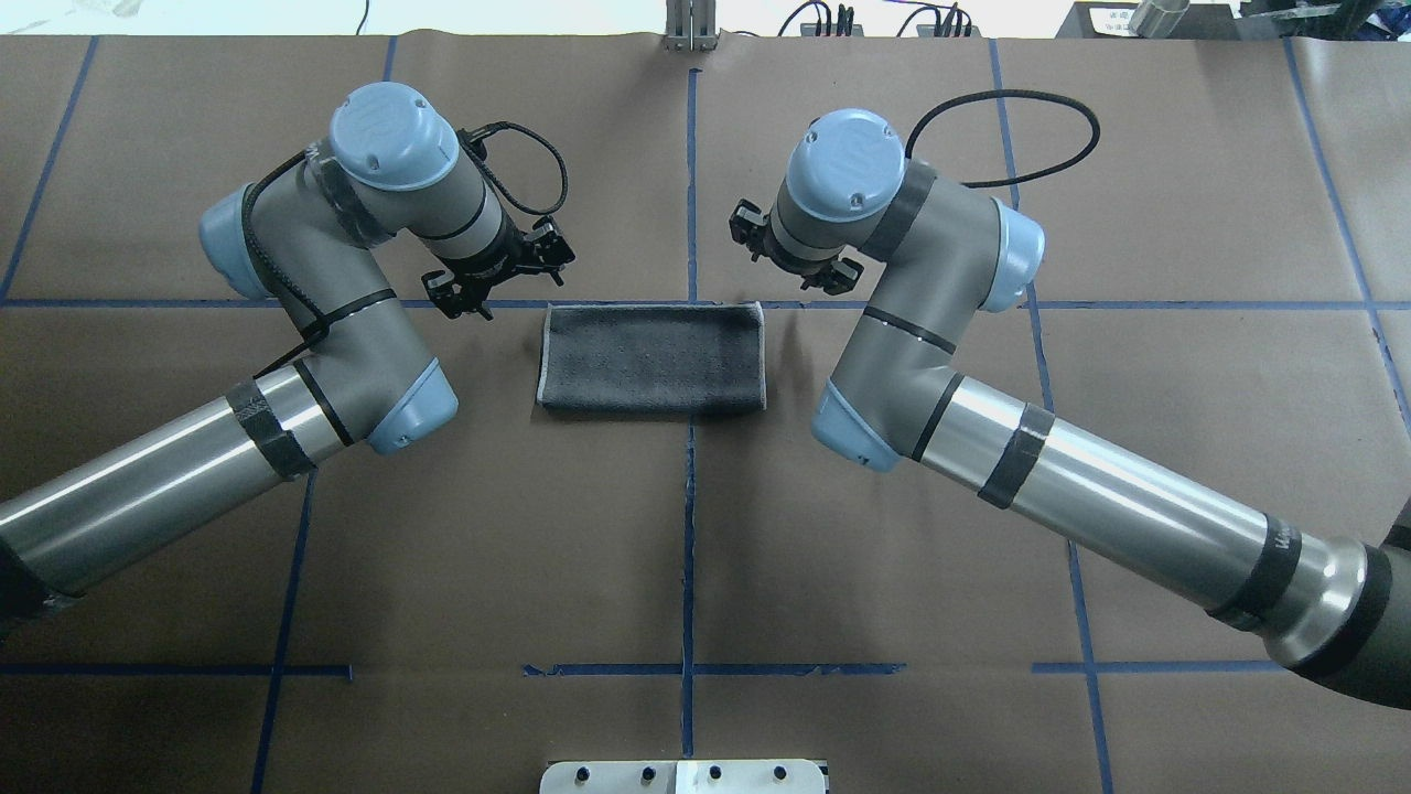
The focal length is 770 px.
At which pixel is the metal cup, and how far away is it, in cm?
(1156, 19), 107.9 cm
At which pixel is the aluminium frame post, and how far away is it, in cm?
(690, 24), 99.1 cm
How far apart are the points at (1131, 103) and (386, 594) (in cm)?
107.8
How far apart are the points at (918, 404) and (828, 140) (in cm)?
19.5
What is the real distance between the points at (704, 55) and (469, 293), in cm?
47.7
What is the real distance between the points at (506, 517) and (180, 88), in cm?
72.7
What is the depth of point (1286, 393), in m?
0.861
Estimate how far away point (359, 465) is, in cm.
82.4
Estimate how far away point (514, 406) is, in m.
0.853
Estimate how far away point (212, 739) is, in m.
0.730
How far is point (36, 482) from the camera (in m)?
0.818
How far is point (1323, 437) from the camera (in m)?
0.850
